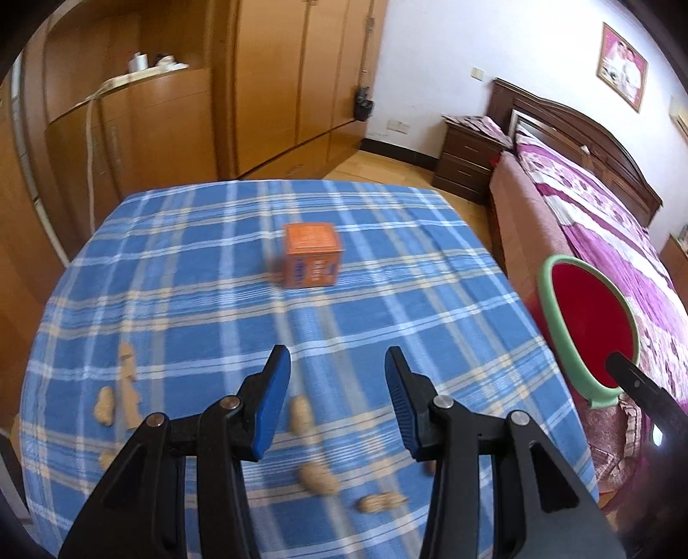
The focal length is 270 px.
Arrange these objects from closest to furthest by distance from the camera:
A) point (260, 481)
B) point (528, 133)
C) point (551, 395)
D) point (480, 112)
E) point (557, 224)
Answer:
point (260, 481) → point (551, 395) → point (557, 224) → point (528, 133) → point (480, 112)

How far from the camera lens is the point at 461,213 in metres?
1.566

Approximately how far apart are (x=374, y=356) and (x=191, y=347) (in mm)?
151

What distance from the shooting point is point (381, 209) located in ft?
1.204

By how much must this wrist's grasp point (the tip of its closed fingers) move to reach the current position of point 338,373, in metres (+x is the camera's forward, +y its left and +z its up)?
(0.063, 0.002, -0.033)

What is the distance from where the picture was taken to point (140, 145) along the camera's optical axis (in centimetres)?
48.5

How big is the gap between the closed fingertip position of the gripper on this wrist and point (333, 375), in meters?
0.070

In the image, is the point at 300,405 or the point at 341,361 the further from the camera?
the point at 341,361

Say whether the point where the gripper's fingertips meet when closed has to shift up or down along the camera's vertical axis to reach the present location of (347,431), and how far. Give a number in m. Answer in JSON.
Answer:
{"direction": "down", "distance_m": 0.066}

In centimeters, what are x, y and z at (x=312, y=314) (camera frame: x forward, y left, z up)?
(22.9, 2.4, -2.5)

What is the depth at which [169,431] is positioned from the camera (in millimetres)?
61

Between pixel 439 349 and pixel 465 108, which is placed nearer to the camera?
pixel 439 349

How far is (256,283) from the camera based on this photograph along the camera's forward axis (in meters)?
0.244

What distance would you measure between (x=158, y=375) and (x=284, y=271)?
0.475ft

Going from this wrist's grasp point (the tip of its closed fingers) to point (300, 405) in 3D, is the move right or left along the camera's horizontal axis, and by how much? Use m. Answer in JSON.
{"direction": "left", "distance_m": 0.028}

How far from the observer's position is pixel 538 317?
0.874 ft

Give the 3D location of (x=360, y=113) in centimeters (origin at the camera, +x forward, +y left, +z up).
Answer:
(152.6, -13.5, 116.6)

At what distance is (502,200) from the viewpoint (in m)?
1.226

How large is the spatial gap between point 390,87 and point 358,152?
644 mm

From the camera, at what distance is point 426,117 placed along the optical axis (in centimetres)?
171.4

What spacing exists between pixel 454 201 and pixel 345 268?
170.5cm

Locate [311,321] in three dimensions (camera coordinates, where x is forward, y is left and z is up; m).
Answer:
(0.223, 0.025, -0.031)

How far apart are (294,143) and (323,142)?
0.327 metres

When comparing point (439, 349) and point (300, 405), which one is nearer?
point (300, 405)

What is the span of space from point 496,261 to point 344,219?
3.848 ft

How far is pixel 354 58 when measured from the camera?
3.768 ft

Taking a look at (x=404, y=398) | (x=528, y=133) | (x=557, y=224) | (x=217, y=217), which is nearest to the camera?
(x=404, y=398)
